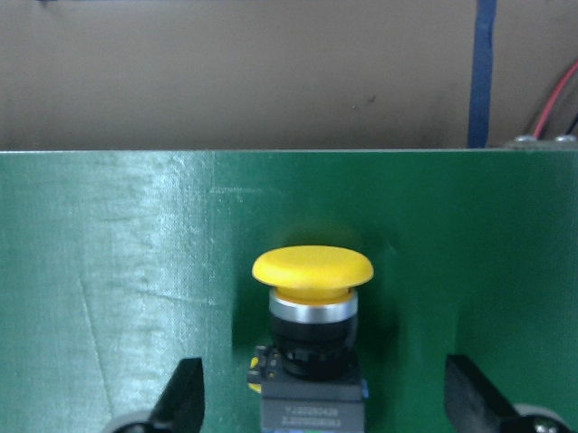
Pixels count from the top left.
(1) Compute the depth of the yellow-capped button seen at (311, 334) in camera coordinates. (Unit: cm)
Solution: ~14.0 cm
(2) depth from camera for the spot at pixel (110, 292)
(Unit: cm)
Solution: ~16.9 cm
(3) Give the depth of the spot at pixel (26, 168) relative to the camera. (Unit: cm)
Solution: ~16.8 cm
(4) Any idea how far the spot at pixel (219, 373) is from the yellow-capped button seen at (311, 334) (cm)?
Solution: ~5.1 cm
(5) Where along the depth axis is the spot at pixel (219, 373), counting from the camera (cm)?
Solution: ~16.8 cm
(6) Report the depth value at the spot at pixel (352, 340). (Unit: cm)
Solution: ~14.9 cm
